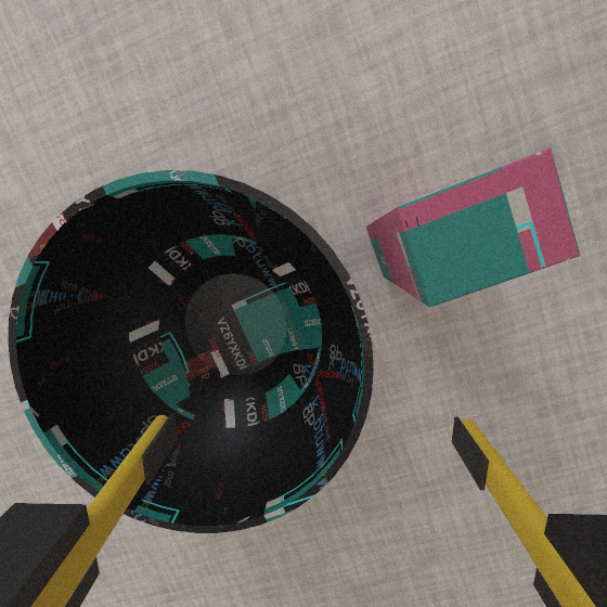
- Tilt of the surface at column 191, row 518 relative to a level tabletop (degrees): 86
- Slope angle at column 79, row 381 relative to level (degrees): 70
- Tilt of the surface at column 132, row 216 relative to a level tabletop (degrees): 72
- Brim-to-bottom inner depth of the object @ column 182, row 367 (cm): 7.7
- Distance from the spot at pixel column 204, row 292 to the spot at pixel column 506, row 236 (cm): 17.1
